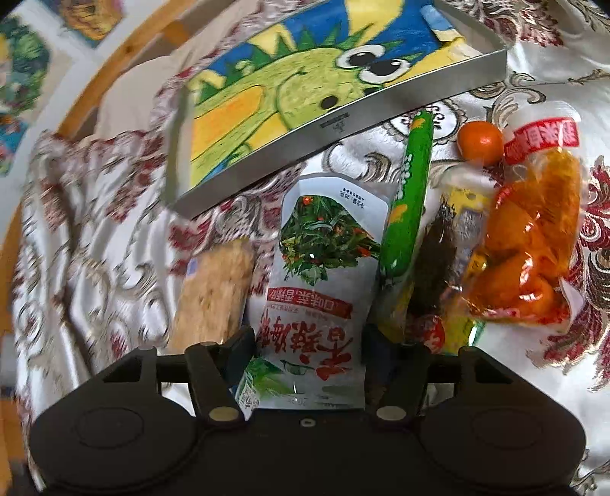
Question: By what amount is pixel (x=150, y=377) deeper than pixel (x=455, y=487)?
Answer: Approximately 1.4 inches

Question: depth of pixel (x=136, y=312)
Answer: Approximately 10.7 inches

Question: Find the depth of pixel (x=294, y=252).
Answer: Approximately 5.7 inches

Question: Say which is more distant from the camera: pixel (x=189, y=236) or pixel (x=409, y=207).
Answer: Pixel (x=189, y=236)

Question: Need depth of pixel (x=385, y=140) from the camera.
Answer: Approximately 8.2 inches

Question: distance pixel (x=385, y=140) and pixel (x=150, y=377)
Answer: Approximately 8.7 inches

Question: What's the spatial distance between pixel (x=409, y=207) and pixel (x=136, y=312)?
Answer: Approximately 11.3 inches

